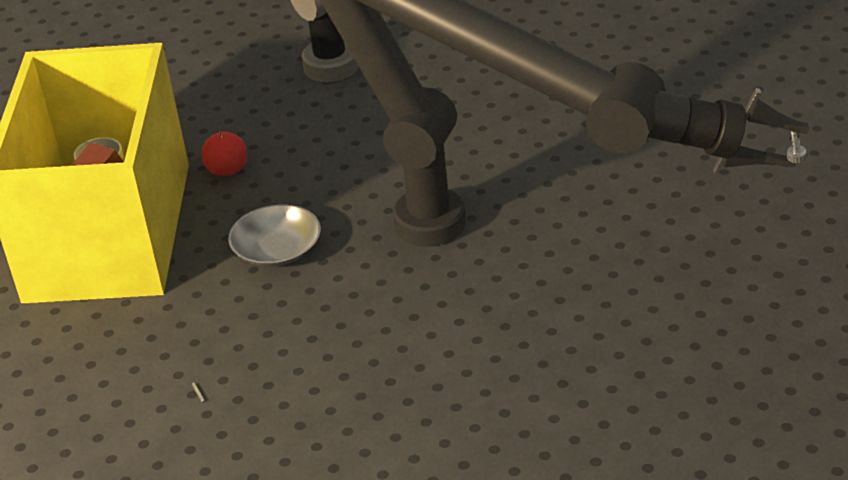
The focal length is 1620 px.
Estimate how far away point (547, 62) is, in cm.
195.5
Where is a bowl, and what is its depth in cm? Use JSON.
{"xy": [274, 235], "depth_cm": 231.5}
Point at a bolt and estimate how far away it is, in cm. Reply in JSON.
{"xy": [796, 150], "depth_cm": 199.8}
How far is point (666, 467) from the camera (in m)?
1.920
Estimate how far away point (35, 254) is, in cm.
219.5
